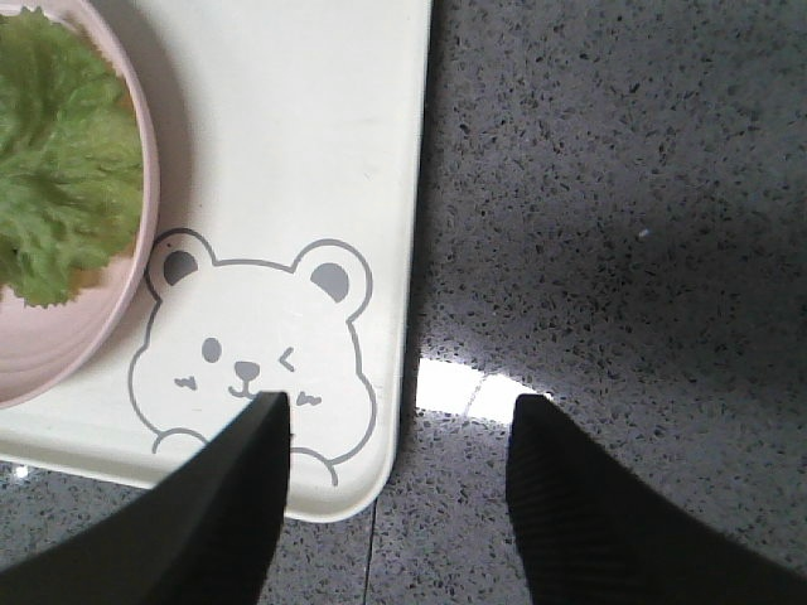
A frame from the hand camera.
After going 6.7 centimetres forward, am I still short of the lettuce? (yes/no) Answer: yes
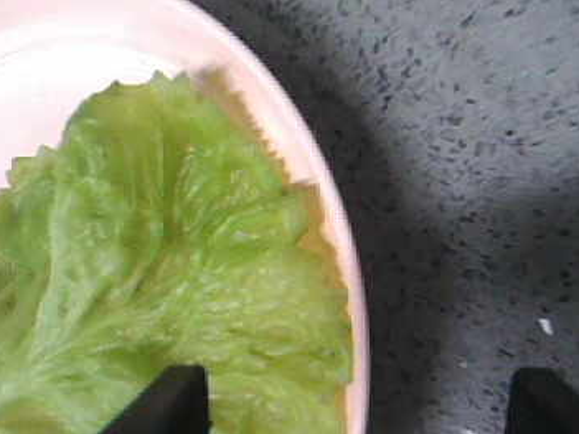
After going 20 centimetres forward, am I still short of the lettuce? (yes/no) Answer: no
